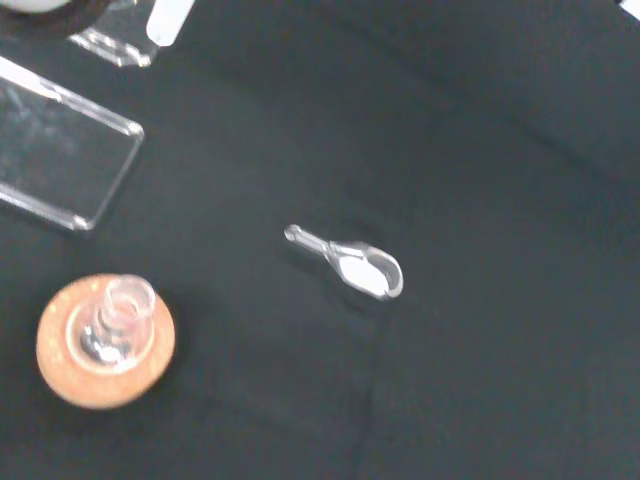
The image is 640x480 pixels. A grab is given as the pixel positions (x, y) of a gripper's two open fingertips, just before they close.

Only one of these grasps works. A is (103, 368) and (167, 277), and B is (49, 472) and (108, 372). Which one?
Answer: A

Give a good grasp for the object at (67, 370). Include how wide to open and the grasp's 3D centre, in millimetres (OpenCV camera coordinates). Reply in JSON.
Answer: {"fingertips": [[55, 292], [176, 347]], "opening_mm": 72, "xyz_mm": [-116, 45, 348]}

